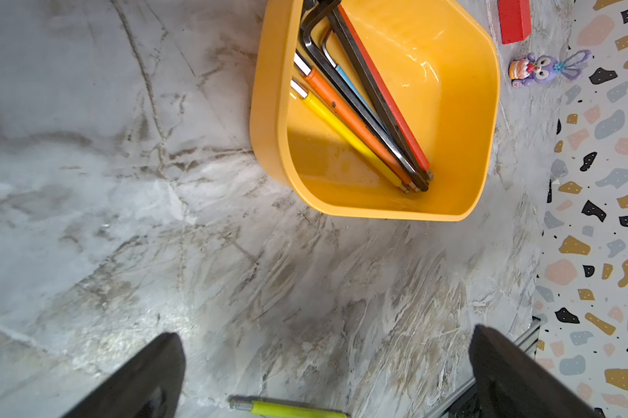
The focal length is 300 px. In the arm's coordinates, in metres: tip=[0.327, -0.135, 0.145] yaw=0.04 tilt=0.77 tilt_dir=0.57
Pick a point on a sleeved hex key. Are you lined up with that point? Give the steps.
Sleeved hex key: pixel (293, 409)
Going straight down, the gripper lands at: (198, 242)
Error right in the picture: about 0.070 m
Error up in the picture: about -0.152 m
Picture right, in the arm's axes = (cos(yaw), sin(yaw)) = (cos(0.04), sin(0.04)) = (0.999, 0.040)
Picture up, in the arm's axes = (-sin(yaw), cos(yaw)) = (-0.040, 0.999)
Move = error right * picture right + error up * picture up = 0.070 * (0.999, 0.040) + (-0.152) * (-0.040, 0.999) = (0.076, -0.149) m
Goal = tip + move = (0.327, -0.135) + (0.076, -0.149) = (0.403, -0.284) m
Distance to move = sqrt(0.076^2 + (-0.149)^2) = 0.167 m
Lined up (within 0.02 m)? 0.167 >= 0.02, so no
